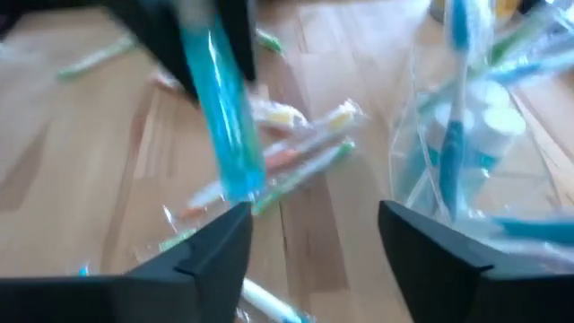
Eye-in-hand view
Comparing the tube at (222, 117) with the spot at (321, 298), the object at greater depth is the spot at (321, 298).
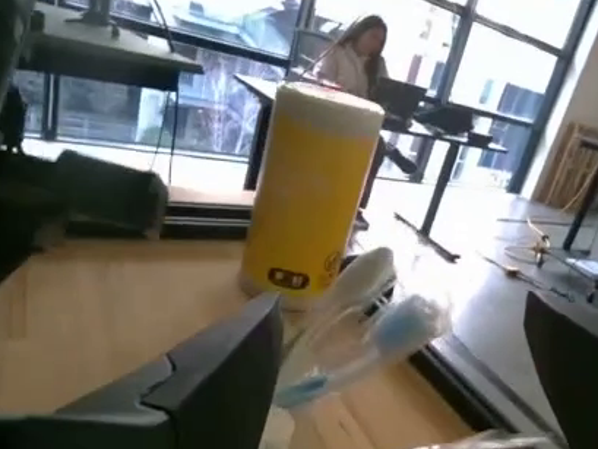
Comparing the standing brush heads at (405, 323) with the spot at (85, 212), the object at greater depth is the standing brush heads at (405, 323).
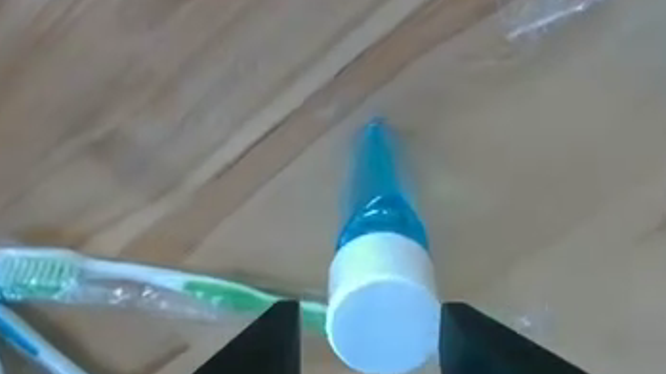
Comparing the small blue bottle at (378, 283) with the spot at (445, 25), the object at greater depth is the spot at (445, 25).
